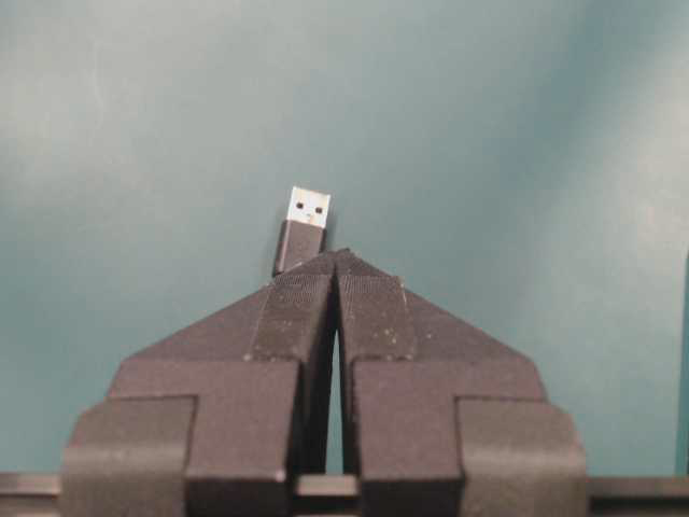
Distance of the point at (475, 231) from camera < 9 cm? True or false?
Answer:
False.
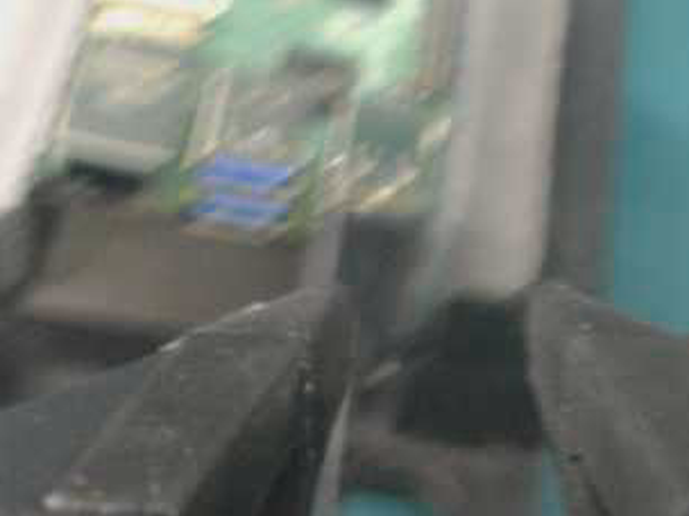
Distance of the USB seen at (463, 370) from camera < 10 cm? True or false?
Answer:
False.
